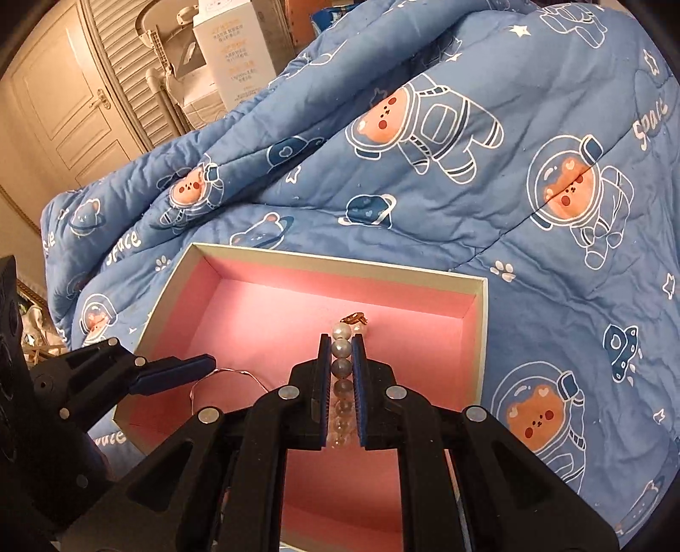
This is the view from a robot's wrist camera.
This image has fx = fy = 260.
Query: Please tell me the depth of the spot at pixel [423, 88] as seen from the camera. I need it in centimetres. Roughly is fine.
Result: 14 cm
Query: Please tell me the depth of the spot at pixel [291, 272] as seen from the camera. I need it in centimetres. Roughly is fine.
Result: 17 cm
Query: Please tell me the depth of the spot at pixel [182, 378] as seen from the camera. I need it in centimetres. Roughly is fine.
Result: 13 cm
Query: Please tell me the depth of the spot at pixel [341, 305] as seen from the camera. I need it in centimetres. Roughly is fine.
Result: 18 cm
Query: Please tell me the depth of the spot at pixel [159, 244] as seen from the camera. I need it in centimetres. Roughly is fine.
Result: 24 cm
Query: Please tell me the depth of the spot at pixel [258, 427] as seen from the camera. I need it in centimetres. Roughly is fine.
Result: 6 cm
